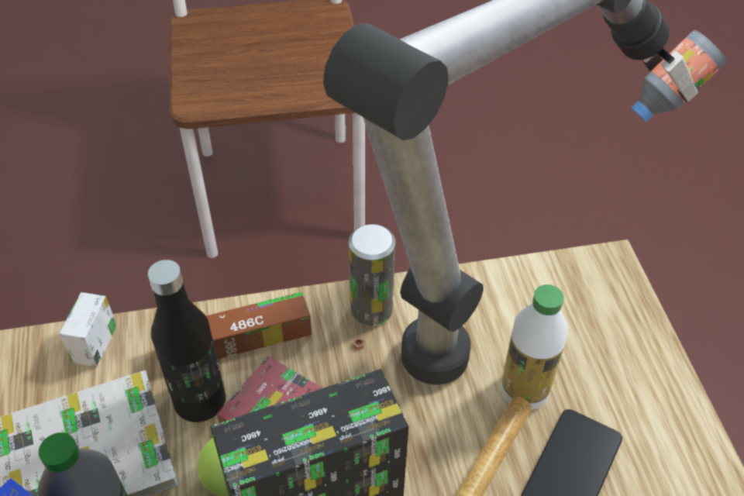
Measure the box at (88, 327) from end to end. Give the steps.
True span ≈ 8.7 cm
Edges: (72, 362), (103, 296)
Apparent span = sqrt((103 - 72)^2 + (362 - 296)^2) = 73 px
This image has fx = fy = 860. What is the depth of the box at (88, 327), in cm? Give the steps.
Depth = focal length * true span / apparent span = 860 * 8.7 / 73 = 102.5 cm
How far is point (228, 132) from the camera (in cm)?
250.7
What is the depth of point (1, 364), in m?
1.023
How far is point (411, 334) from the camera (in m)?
1.012
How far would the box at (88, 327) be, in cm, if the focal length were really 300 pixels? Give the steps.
Depth = focal length * true span / apparent span = 300 * 8.7 / 73 = 35.8 cm
